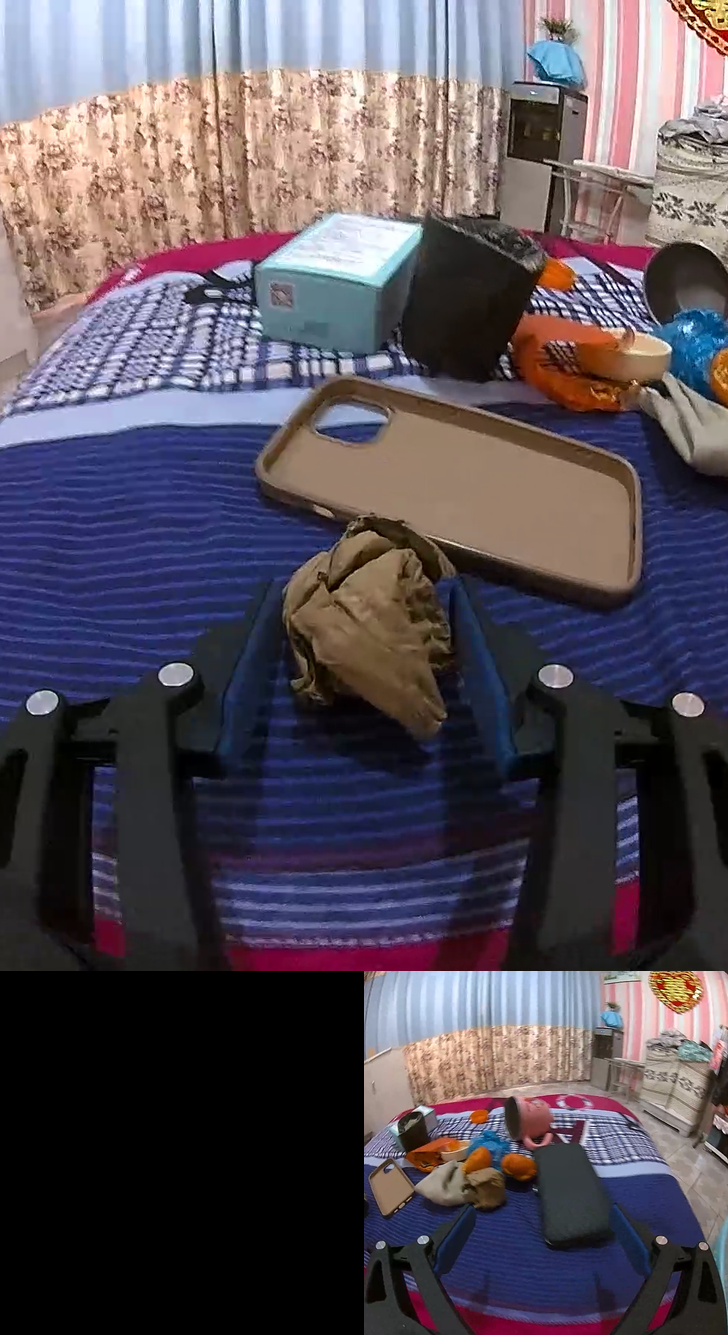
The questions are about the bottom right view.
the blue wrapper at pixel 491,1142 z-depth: 23.2 centimeters
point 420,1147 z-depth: 23.6 centimeters
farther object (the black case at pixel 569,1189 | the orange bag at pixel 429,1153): the orange bag
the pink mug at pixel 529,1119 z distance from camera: 26.5 centimeters
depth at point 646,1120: 163.1 centimeters
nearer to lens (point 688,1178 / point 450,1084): point 688,1178
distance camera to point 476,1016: 151.1 centimeters
